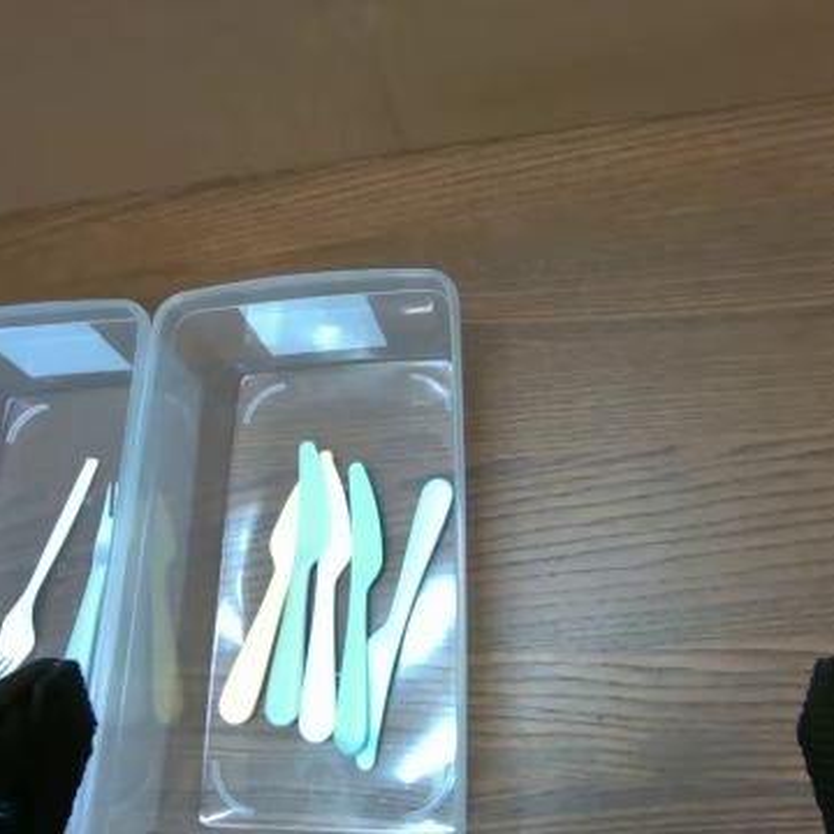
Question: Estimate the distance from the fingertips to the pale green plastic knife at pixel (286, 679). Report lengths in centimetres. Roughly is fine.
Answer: 39

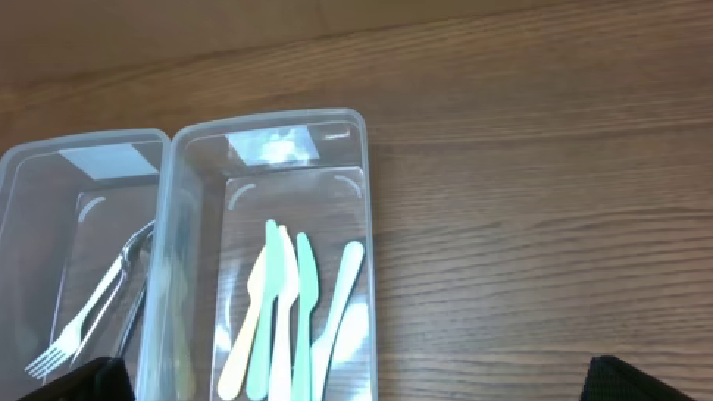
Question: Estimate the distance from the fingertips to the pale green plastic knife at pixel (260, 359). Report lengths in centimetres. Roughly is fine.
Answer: 39

